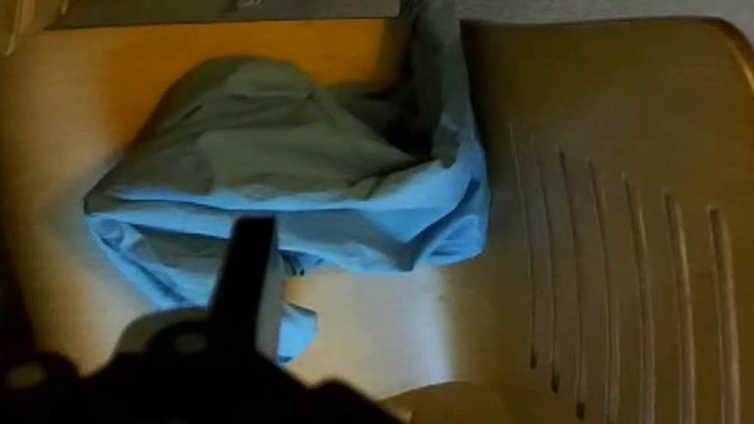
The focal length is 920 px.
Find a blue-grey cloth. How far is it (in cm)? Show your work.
Position in the image: (356, 162)
Edge pixels: (87, 197), (473, 121)
Span in the image = √((473 - 87)² + (197 - 121)²) = 393 px
True span ≈ 29.2 cm
Distance = focal length · true span / span in the image = 920 · 29.2 / 393 = 68.4 cm
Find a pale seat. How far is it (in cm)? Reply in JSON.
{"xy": [584, 341], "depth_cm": 65.5}
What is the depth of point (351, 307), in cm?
81.1
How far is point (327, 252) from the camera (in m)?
0.724
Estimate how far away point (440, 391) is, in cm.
84.0
